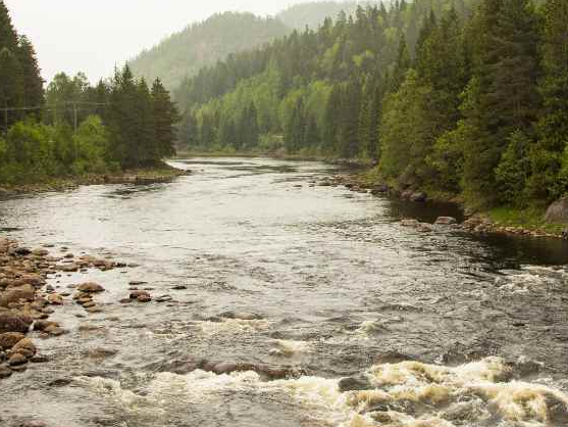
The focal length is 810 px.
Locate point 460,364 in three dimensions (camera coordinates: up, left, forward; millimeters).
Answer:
(-4188, -4922, 22041)

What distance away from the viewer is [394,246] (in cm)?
4499

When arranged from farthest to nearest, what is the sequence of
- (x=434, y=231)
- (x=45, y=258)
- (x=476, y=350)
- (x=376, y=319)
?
(x=434, y=231) > (x=45, y=258) > (x=376, y=319) > (x=476, y=350)

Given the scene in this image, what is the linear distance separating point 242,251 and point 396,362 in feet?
73.3

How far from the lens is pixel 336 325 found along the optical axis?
2697 cm

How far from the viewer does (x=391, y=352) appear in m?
23.4

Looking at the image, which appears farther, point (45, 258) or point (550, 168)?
point (550, 168)

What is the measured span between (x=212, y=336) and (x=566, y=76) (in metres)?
36.4

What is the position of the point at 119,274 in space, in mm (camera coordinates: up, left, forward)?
(-2767, 7325, 37895)

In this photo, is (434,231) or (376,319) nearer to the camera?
(376,319)

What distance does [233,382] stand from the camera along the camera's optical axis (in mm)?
21451

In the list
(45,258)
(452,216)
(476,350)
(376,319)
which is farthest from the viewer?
(452,216)

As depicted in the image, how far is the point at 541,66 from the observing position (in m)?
56.6

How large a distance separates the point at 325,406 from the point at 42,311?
1403cm

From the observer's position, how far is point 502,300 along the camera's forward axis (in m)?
30.1

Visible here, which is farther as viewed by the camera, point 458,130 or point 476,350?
point 458,130

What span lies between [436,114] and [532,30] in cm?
1690

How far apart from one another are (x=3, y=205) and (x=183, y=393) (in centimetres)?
5644

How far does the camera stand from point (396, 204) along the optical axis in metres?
71.5

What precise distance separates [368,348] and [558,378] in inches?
228

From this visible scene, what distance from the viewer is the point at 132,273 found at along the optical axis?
1499 inches

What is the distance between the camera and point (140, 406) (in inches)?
786

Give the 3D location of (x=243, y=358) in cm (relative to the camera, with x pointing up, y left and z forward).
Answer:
(-414, 112, 2343)
